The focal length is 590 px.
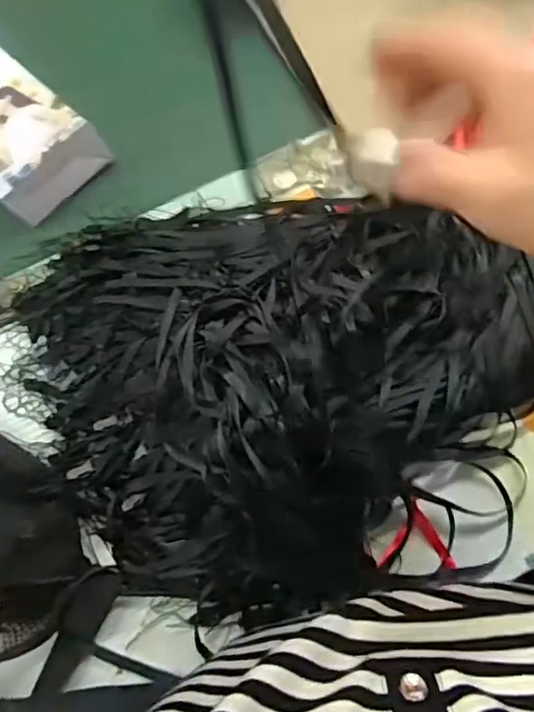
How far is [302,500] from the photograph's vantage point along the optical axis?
0.42m

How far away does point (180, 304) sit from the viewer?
44.5 centimetres

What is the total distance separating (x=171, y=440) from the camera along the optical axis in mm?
424

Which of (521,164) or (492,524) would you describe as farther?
(492,524)

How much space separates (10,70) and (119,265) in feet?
0.72

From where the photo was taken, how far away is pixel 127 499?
1.378ft

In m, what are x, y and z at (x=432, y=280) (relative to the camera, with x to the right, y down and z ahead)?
(0.126, -0.058, 0.443)

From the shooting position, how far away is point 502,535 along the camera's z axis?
0.42 m

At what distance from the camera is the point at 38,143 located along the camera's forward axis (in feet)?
1.60

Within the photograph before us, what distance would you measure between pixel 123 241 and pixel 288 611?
12.02 inches

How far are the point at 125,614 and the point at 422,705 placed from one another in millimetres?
231

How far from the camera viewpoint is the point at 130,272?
46.6 cm

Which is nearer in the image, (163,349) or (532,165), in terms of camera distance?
(532,165)

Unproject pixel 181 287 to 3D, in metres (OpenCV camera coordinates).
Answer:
(-0.066, -0.054, 0.455)

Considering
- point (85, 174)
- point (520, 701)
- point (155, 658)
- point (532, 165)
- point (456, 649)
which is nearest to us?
point (532, 165)

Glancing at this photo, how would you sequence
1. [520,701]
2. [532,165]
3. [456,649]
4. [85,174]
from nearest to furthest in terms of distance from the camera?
[532,165] → [520,701] → [456,649] → [85,174]

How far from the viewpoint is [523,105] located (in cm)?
18.8

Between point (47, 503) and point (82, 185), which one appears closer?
point (47, 503)

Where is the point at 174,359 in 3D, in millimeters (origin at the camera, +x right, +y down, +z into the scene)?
(-66, 1, 426)

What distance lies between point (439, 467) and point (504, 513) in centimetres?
5.6

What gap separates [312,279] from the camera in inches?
17.99

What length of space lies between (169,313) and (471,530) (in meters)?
0.27

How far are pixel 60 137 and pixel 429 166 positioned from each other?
38.2cm
